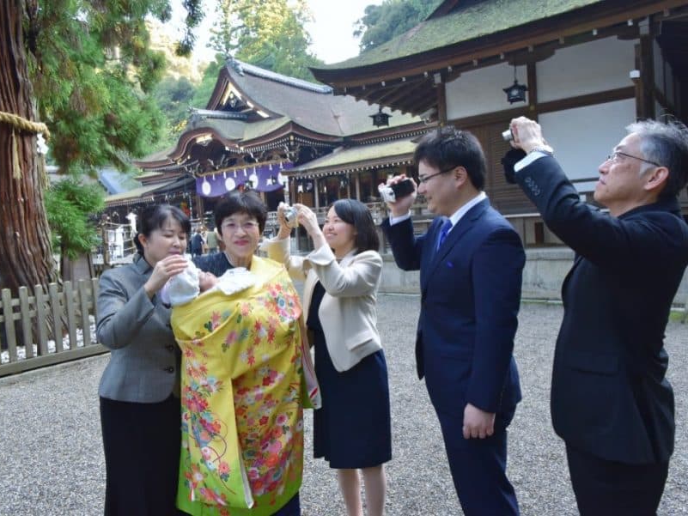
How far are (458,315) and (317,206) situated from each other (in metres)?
18.1

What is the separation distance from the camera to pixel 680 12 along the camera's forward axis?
666 centimetres

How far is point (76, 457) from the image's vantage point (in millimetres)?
3326

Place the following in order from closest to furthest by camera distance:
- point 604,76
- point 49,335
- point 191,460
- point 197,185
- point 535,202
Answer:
1. point 535,202
2. point 191,460
3. point 49,335
4. point 604,76
5. point 197,185

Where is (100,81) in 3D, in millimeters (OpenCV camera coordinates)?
(-3758, -2727, 7915)

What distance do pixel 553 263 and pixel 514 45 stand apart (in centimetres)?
345

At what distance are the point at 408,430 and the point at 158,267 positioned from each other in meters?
2.35

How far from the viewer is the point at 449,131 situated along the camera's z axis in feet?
5.91

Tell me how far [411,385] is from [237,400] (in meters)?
2.87

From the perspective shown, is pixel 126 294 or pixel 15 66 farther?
pixel 15 66

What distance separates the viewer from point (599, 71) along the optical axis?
847cm

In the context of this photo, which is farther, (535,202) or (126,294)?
(126,294)

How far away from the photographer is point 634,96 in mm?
8136

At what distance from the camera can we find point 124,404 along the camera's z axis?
6.19 ft

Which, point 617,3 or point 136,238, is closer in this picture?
point 136,238

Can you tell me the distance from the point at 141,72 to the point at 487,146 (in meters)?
6.53

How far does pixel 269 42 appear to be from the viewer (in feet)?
136

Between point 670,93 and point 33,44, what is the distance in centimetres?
1090

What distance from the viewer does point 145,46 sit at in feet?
29.9

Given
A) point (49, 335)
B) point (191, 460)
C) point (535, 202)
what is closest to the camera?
point (535, 202)

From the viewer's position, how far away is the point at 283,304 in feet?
6.18

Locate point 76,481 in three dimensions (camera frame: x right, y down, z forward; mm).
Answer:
(-1559, 1300, 2989)

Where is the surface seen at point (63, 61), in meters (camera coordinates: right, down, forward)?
(-3.87, -2.72, 7.10)
